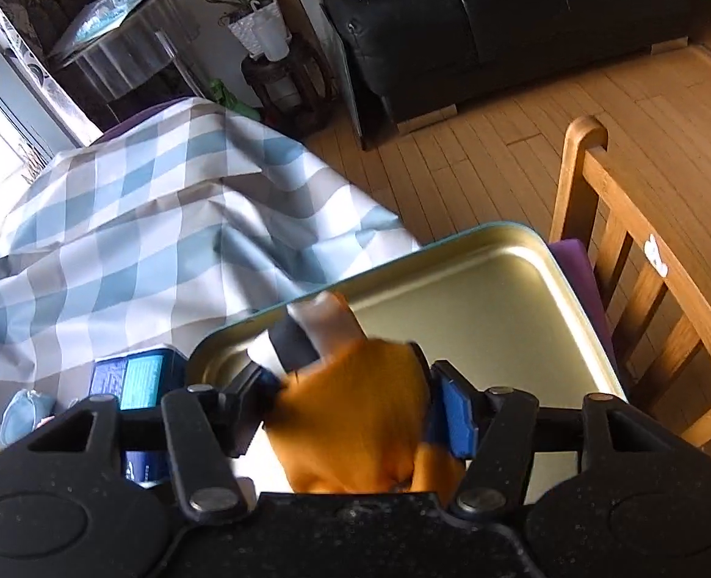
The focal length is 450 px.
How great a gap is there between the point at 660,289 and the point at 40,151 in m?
1.66

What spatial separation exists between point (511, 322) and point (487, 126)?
0.82m

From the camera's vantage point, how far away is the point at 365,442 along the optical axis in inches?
4.39

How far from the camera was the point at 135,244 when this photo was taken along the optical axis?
0.53 metres

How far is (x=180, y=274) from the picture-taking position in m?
0.47

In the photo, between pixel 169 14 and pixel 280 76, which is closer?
pixel 169 14

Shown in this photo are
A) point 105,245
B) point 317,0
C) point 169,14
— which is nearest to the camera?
point 105,245

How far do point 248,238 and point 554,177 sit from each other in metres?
0.67

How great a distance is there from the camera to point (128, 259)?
20.43 inches

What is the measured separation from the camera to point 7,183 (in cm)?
240.3

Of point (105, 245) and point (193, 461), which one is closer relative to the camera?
point (193, 461)

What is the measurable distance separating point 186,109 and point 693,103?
114.5 cm

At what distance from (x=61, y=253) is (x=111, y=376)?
11.13 inches

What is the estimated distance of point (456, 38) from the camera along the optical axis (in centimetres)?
83.9

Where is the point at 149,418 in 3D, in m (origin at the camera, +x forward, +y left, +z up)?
(0.086, 0.043, -0.028)

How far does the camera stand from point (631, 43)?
2.980ft

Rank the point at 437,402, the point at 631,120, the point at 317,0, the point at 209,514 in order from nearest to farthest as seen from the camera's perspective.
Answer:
1. the point at 209,514
2. the point at 437,402
3. the point at 631,120
4. the point at 317,0

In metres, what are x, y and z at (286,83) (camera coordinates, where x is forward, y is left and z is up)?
(1.144, 0.189, 0.558)

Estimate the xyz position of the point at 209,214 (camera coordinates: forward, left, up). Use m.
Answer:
(0.511, 0.171, 0.086)

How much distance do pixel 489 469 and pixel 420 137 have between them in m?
1.07

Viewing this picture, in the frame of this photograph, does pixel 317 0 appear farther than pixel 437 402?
Yes

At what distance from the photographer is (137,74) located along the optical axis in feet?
2.67

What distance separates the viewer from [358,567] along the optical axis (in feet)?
0.15
